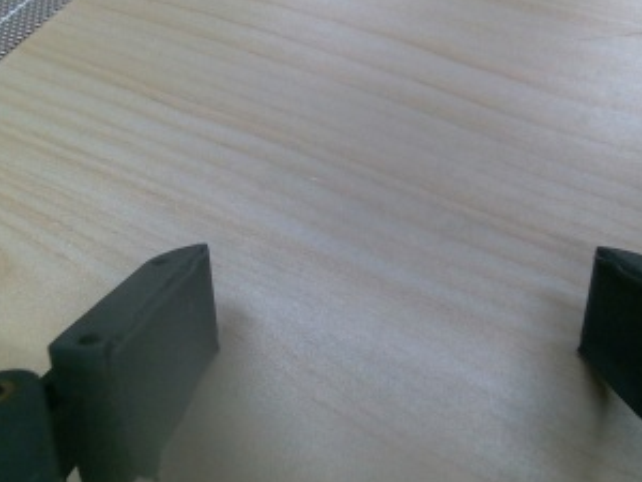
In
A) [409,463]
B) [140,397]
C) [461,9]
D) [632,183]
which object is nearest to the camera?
[140,397]

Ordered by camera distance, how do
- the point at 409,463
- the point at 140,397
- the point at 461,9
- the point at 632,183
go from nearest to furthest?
the point at 140,397
the point at 409,463
the point at 632,183
the point at 461,9

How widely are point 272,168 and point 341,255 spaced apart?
0.032 m

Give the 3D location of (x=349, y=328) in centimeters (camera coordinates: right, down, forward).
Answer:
(0.7, 1.9, 10.3)

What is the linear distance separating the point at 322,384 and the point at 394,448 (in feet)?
0.063

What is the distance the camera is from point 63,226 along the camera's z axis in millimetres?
121

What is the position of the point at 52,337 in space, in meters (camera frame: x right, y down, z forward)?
(-0.059, 0.021, 0.107)

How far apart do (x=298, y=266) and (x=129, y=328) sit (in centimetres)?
5.1

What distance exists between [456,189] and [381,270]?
0.101 feet

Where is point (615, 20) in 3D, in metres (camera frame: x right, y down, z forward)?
(0.098, -0.074, 0.147)

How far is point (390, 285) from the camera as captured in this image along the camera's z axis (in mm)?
107

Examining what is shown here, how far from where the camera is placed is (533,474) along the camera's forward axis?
8.6 centimetres

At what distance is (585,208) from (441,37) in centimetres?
7.2

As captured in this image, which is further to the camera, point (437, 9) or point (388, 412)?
point (437, 9)

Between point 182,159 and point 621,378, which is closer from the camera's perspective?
point 621,378

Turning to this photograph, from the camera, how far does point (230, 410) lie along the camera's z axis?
96 millimetres

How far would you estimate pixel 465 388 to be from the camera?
0.095 metres

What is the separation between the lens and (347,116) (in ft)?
0.435

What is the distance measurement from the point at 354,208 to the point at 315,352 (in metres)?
0.038

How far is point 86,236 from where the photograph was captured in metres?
0.119

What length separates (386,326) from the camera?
0.102 meters

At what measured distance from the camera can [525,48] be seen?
0.468 feet

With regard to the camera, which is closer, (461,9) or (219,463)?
(219,463)
